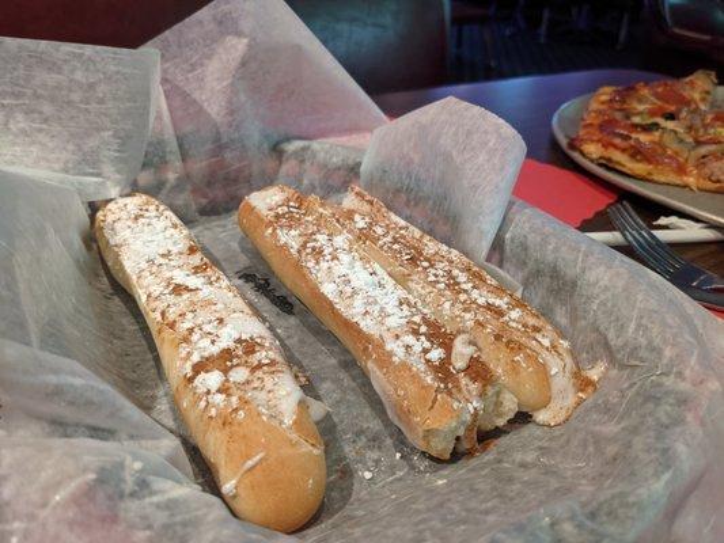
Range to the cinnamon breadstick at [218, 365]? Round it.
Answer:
approximately 46 centimeters
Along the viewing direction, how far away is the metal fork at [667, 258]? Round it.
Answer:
approximately 55 centimeters
